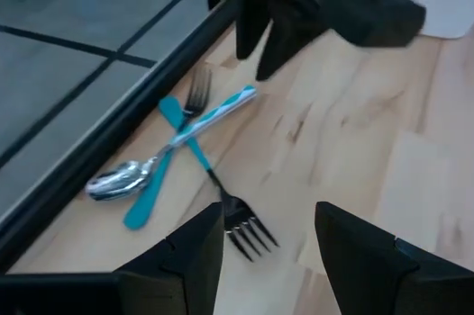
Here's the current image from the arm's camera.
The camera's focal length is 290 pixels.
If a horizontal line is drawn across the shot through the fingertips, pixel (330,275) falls below it.
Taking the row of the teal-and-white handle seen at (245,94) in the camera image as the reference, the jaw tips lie below it.
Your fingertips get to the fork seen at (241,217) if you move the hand 1cm to the left, 6cm down and 10cm forward.
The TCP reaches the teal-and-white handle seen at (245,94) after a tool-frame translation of 1cm to the left, 2cm up and 20cm forward.
